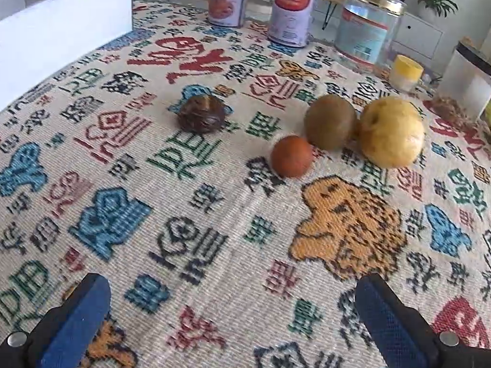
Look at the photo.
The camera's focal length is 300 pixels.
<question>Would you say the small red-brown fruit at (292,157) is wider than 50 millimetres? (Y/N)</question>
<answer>N</answer>
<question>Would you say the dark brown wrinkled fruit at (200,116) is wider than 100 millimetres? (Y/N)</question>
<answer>N</answer>
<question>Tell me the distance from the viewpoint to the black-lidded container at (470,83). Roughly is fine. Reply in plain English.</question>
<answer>Looking through the camera, the black-lidded container at (470,83) is about 29 centimetres away.</answer>
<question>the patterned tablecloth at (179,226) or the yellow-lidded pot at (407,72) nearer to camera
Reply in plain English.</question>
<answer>When the patterned tablecloth at (179,226) and the yellow-lidded pot at (407,72) are compared by distance to the camera, the closer is the patterned tablecloth.</answer>
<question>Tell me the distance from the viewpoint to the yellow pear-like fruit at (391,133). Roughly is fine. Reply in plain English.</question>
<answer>The yellow pear-like fruit at (391,133) has a depth from the camera of 21 centimetres.</answer>
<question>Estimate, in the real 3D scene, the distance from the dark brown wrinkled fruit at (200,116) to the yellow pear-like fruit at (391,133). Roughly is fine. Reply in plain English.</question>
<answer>From the dark brown wrinkled fruit at (200,116) to the yellow pear-like fruit at (391,133) it is 16 centimetres.</answer>
